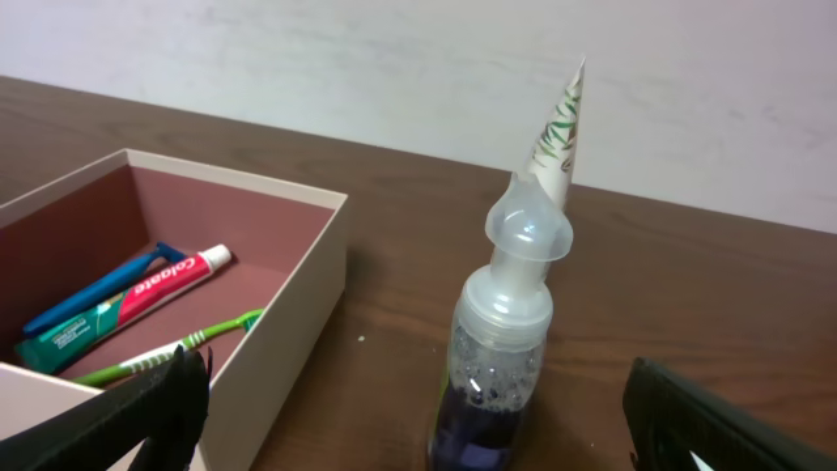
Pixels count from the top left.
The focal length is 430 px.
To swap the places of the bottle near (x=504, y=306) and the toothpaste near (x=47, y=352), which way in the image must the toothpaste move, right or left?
right

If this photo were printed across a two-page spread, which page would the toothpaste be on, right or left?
left

